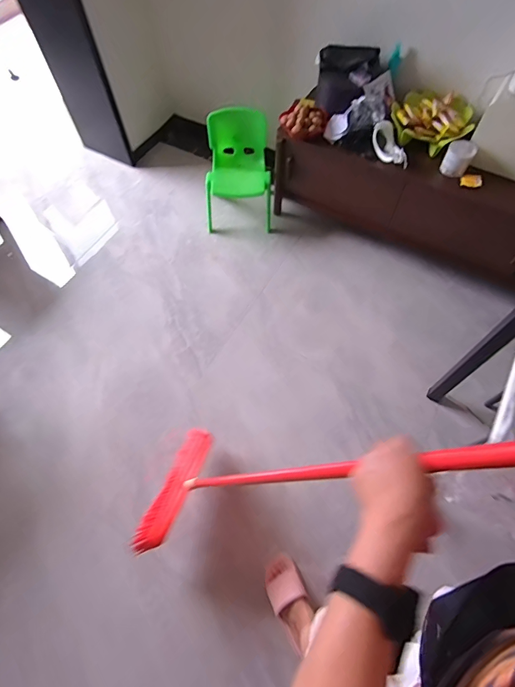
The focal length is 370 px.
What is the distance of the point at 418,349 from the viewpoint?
55.63 inches

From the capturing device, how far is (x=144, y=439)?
53.77 inches

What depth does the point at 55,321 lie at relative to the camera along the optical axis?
1.68 meters

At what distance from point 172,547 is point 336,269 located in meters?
1.20

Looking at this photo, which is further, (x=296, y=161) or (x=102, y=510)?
(x=296, y=161)

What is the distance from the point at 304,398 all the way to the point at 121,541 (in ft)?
2.58

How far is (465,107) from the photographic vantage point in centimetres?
121.3

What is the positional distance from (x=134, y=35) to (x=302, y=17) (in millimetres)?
708

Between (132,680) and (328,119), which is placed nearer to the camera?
(132,680)

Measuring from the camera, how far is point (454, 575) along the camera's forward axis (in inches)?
40.15

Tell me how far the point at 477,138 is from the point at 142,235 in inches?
54.83

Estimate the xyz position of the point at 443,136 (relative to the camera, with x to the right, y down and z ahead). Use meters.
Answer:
(0.613, -0.682, 1.215)

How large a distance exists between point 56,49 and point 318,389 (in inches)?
72.12

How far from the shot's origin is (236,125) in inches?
59.54

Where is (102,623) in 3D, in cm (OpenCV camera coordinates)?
(-49.5, 89.3, 117.7)

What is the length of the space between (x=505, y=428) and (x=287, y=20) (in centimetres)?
174.9

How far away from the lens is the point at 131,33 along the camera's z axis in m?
1.56

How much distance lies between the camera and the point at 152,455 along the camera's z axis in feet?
4.40

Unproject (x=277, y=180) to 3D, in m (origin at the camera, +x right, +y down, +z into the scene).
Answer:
(0.087, -0.703, 1.587)

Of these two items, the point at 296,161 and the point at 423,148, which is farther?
the point at 296,161

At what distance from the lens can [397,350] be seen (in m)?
1.41
